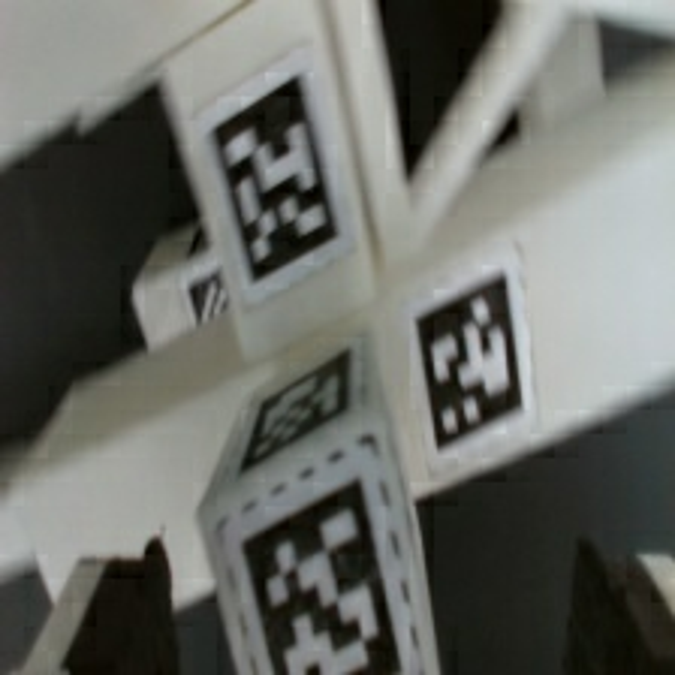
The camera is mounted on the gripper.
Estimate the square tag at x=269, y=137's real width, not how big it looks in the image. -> For the square tag at x=269, y=137, the width is 2.2 cm.
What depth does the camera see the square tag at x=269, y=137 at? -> The range from the camera to the square tag at x=269, y=137 is 9.3 cm.
